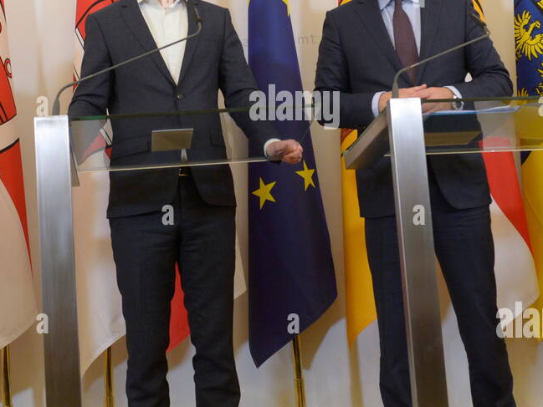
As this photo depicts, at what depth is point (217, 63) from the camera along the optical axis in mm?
2990

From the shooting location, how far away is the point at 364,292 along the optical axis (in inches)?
143

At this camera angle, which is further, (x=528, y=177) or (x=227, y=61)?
(x=528, y=177)

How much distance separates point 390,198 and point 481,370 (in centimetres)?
55

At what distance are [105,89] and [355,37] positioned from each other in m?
0.79

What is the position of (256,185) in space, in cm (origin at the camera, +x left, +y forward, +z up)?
(6, 358, 7)

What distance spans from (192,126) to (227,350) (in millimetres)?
1008

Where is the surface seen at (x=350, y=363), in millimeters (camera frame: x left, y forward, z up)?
(-314, 3818, -629)

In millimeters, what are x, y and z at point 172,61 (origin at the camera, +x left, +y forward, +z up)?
(307, 2967, 443)

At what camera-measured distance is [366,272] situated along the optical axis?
361cm

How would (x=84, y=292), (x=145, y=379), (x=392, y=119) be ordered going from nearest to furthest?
1. (x=392, y=119)
2. (x=145, y=379)
3. (x=84, y=292)

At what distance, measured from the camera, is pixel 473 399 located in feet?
8.88

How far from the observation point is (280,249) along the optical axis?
11.5ft

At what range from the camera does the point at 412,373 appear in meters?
2.03

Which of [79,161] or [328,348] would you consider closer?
[79,161]

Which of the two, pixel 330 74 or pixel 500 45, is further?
pixel 500 45

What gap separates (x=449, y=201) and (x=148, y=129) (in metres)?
1.07

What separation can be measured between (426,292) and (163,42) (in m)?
1.35

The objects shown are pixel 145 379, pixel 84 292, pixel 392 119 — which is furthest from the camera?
pixel 84 292

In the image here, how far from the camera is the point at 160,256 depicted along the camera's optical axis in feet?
9.15

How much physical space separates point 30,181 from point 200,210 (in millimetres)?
1208

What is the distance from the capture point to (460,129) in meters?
2.19

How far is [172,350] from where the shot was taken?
147 inches
